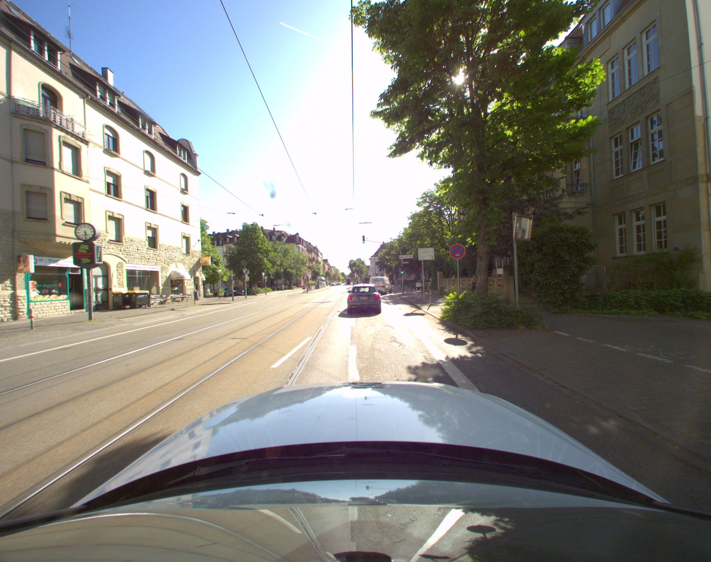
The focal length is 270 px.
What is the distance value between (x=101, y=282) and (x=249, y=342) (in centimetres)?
2112

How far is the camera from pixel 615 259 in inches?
549

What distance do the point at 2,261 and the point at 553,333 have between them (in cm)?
2464

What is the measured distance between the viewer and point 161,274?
25.4m

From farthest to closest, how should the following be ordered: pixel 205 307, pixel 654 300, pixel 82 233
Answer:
pixel 205 307 → pixel 82 233 → pixel 654 300

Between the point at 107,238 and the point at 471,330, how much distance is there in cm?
2575

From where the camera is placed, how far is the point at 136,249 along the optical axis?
2257 centimetres

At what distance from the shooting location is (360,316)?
37.8 ft

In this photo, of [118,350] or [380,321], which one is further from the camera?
[380,321]

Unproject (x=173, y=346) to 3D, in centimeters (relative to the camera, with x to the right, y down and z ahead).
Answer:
(-476, 168, 677)

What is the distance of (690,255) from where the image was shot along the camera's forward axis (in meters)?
10.8

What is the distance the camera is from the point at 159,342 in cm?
745

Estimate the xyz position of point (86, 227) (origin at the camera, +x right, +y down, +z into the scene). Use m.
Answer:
(-14.51, -2.73, 14.11)

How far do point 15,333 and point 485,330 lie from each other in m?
17.3

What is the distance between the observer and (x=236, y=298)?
32838 mm

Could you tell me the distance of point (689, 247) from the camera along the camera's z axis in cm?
1079

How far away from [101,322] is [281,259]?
4730cm

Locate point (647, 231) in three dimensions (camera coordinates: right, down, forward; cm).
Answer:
(1334, -222, 1237)

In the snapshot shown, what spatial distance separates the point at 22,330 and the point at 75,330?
183cm

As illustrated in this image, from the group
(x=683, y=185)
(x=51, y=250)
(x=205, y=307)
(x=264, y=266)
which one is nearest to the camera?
(x=683, y=185)

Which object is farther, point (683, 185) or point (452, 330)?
point (683, 185)

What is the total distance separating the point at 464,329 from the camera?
8.07 metres

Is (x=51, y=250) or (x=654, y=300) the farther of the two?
(x=51, y=250)
